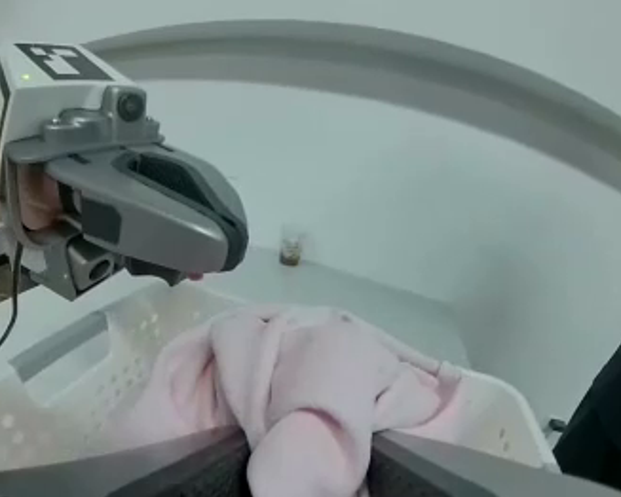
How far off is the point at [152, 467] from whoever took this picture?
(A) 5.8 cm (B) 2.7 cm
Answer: A
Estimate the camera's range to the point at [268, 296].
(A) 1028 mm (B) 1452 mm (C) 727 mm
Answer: C
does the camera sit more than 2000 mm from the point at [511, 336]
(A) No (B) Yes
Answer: A
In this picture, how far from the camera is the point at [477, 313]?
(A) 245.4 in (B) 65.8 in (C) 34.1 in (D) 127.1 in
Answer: C
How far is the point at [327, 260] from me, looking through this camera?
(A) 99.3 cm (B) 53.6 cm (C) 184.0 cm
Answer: A
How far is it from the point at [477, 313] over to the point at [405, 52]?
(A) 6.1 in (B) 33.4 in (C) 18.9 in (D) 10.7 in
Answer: B
